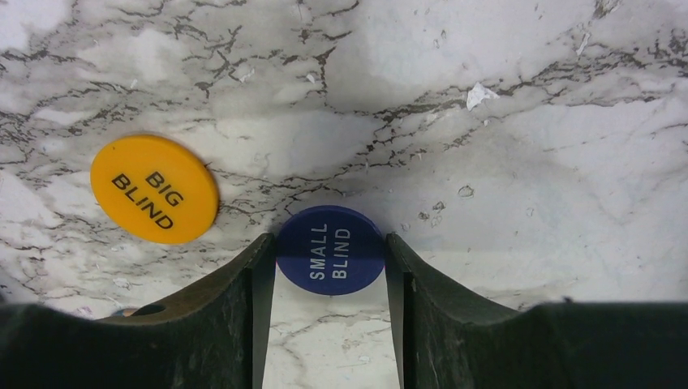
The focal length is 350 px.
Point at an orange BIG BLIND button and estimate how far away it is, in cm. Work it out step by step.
Position in the image: (153, 186)
Edges: (95, 159), (214, 218)
Size in the image = sqrt((214 - 95)^2 + (218 - 159)^2) = 133 px
Real size ≈ 4.9 cm
Depth = focal length * real size / size in the image = 350 * 4.9 / 133 = 12.9 cm
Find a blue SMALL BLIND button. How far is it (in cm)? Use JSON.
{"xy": [330, 242], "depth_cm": 14.5}
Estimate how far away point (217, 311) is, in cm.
7.6
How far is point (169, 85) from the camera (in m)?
0.119
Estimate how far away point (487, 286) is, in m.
0.163
